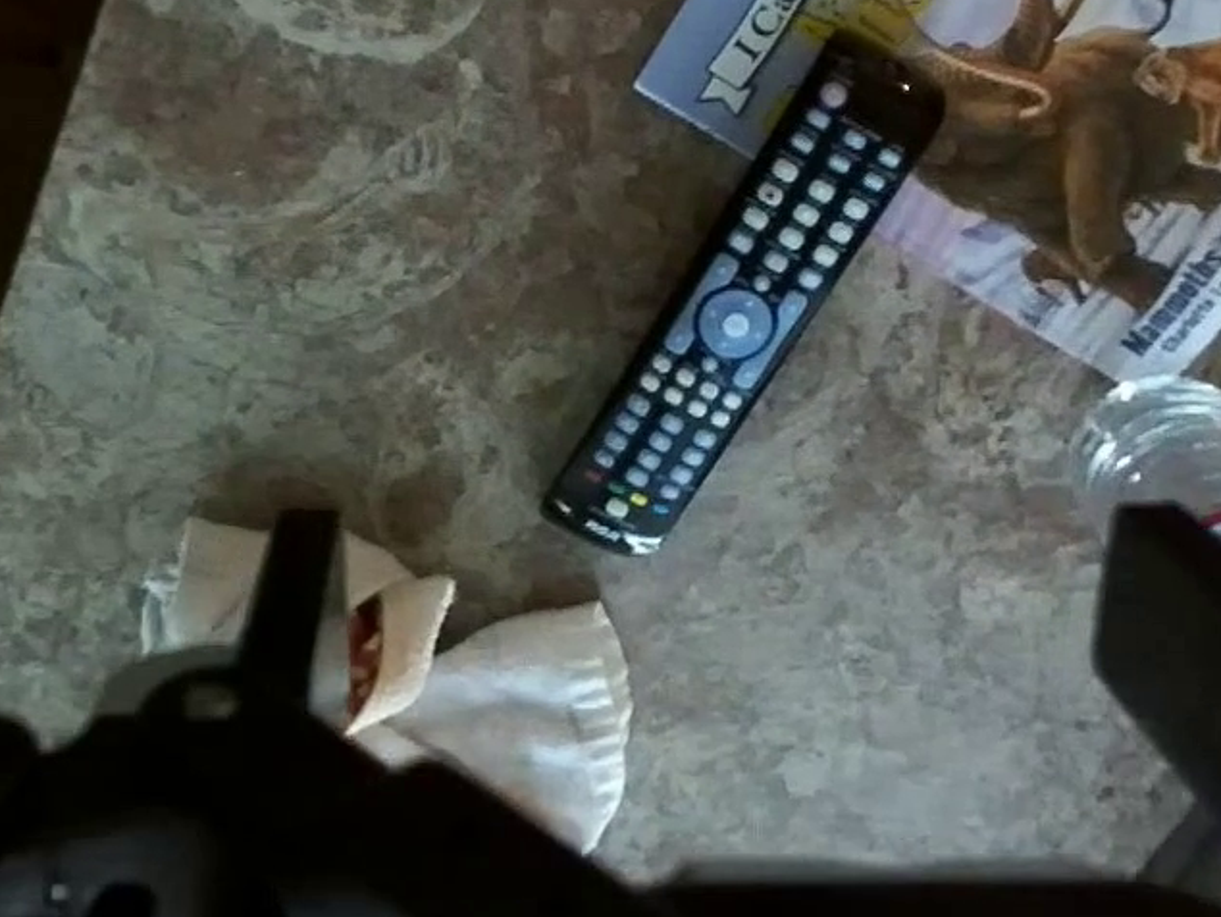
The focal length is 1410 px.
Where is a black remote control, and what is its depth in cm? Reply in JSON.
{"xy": [865, 112], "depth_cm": 45.6}
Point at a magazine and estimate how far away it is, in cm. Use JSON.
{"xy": [1181, 74], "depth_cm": 47.1}
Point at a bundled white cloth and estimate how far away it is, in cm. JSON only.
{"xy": [513, 704], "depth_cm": 57.0}
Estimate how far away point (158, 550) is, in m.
0.588
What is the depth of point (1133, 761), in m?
0.583
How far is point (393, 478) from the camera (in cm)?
56.6
